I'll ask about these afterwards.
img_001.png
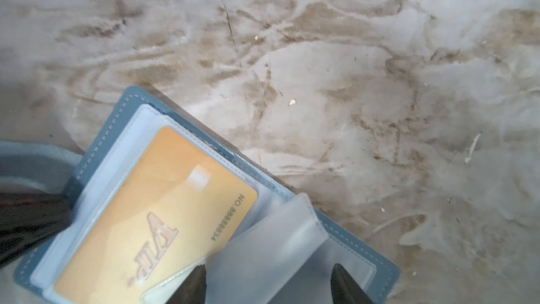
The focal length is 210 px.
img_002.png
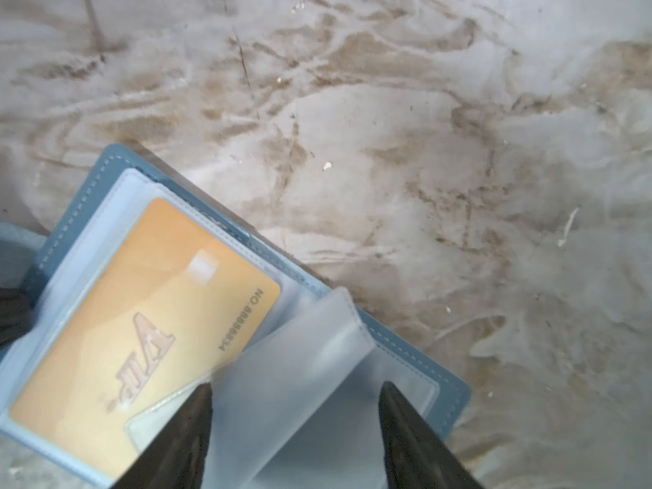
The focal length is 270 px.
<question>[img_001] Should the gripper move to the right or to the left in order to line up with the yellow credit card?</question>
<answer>left</answer>
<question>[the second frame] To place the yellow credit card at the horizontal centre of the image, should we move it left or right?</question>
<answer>right</answer>
